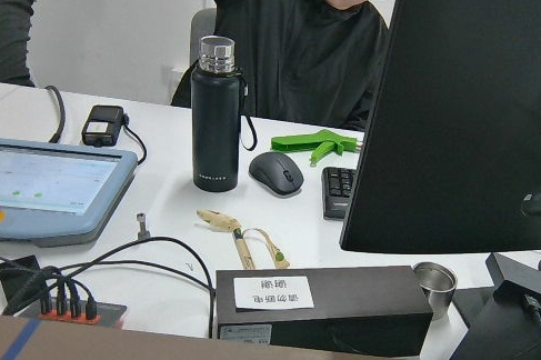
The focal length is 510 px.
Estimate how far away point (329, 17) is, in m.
1.15
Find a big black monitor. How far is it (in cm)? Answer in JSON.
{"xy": [536, 72], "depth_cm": 41.6}
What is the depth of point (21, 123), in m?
0.90
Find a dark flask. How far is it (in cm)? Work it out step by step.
Pixel: (217, 80)
Opposite edges: (217, 37), (217, 191)
Size in the image = 191 - 37 = 154 px
Real size ~ 22.8 cm
Depth = focal length * real size / size in the image = 510 * 22.8 / 154 = 75.5 cm
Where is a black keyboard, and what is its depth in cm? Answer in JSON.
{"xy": [338, 180], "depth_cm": 84.7}
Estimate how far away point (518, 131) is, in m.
0.45
